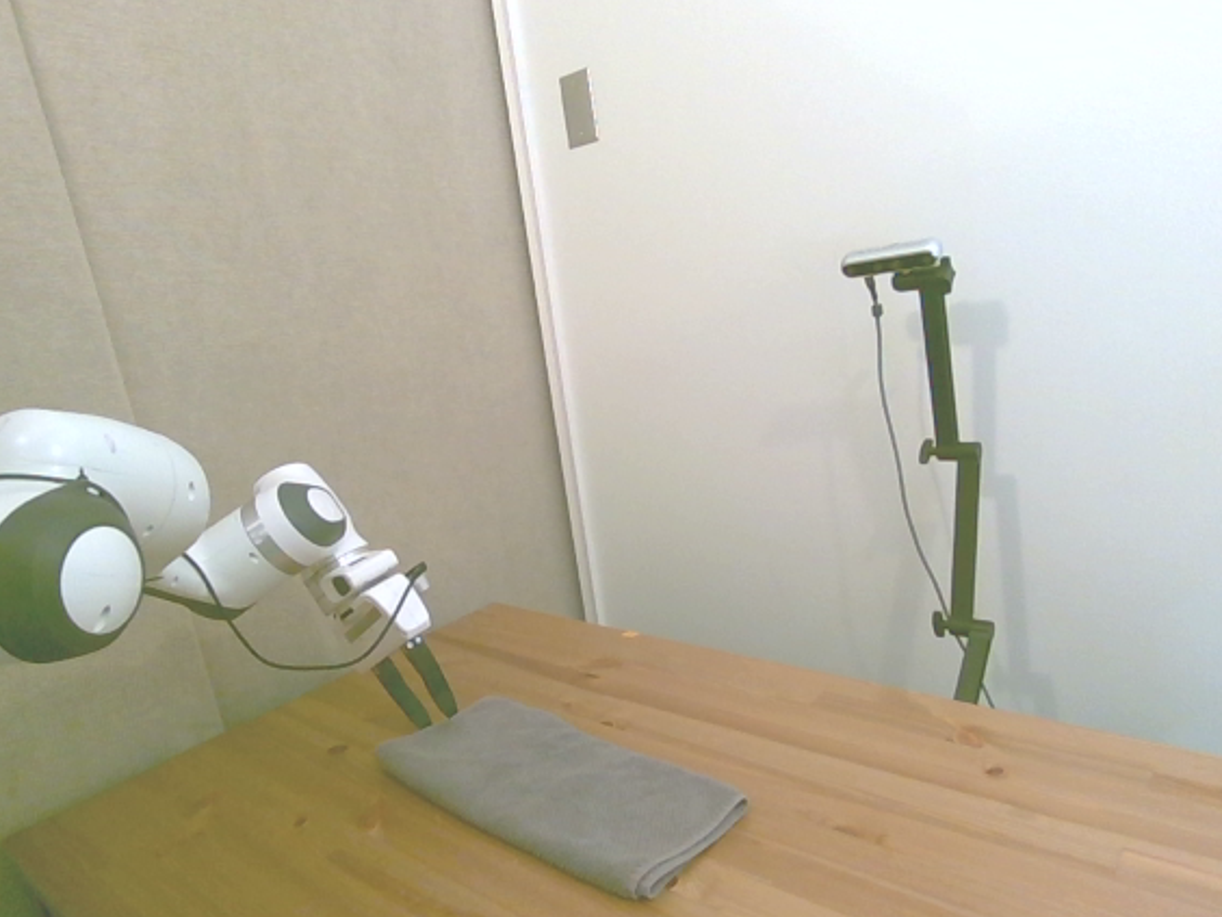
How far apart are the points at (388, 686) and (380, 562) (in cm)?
18.3
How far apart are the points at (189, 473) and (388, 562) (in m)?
0.294
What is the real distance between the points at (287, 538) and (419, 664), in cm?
20.4
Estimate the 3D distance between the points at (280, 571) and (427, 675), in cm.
19.9
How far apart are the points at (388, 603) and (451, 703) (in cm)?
14.3
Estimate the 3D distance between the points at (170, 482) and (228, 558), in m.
0.231
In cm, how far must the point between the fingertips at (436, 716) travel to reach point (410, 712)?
4.5
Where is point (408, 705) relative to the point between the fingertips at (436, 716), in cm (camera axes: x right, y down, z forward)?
-4.0, -0.7, 2.7
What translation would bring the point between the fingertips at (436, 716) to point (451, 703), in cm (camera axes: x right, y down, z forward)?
2.5, -2.3, -3.5
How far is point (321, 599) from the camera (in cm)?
99.7
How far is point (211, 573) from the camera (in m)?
0.899
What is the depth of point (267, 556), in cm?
90.2
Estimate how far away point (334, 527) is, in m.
0.939
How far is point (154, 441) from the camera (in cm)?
69.3
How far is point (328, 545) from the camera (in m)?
0.934
